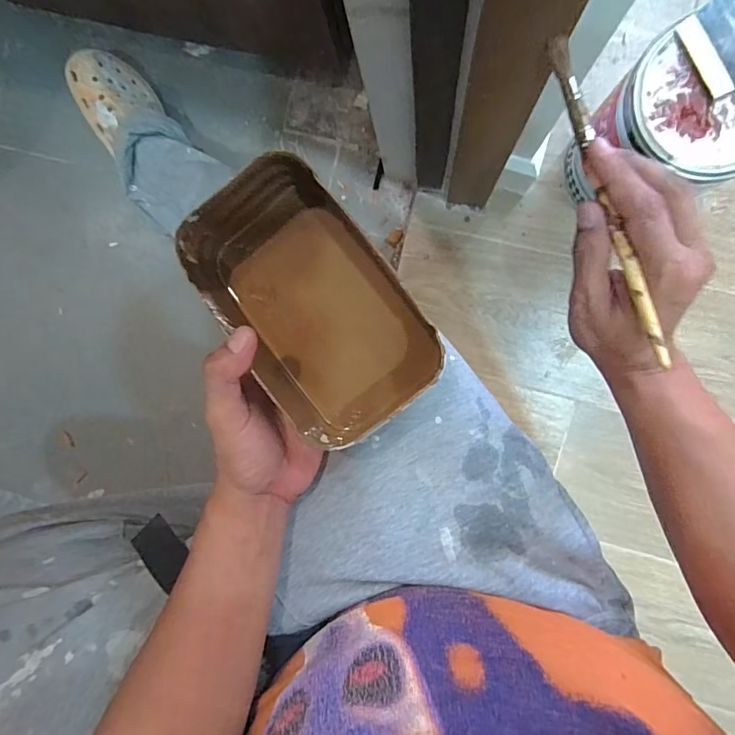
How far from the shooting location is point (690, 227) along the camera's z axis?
0.270m

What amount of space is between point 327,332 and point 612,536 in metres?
0.639

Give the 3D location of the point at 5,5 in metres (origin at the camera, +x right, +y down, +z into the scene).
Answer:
(-0.624, -0.624, 0.779)

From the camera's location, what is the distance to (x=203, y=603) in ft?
0.948

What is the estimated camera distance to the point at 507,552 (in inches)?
13.03

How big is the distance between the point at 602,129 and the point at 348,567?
55.4cm

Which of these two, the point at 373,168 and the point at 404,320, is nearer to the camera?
the point at 404,320

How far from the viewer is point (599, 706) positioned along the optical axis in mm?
250

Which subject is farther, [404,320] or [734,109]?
[734,109]

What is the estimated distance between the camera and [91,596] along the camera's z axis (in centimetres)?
36.1

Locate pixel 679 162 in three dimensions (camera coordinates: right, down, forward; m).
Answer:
(0.316, -0.208, 0.464)

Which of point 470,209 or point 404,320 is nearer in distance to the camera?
point 404,320

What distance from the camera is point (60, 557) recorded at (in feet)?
1.247

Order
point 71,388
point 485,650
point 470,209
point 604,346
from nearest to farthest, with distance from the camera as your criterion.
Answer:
point 485,650 → point 604,346 → point 470,209 → point 71,388

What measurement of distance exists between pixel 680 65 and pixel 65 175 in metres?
0.875

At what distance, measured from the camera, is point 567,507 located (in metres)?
0.351

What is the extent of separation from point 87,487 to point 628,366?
0.881 metres

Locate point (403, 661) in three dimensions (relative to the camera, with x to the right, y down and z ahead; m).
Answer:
(0.021, 0.173, 0.269)

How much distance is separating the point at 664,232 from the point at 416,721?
0.982 ft

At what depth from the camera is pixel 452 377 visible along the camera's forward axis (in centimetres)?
37.0

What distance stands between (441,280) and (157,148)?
444mm

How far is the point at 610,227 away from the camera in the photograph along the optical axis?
282 millimetres

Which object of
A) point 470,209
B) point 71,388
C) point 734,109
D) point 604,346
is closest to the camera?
point 604,346
